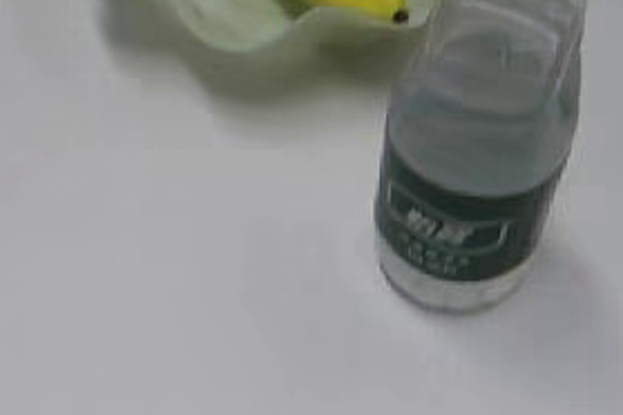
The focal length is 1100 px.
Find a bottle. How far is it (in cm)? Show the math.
Pixel: (478, 132)
Opposite edges: (404, 72), (577, 95)
Apparent size = sqrt((577 - 404)^2 + (95 - 72)^2) = 175 px
True size ≈ 4.7 cm
Distance from the camera = focal length * true size / apparent size = 1100 * 4.7 / 175 = 29.5 cm
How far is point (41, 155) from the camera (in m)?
0.441
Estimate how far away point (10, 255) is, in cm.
41.6
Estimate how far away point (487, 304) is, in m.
0.397
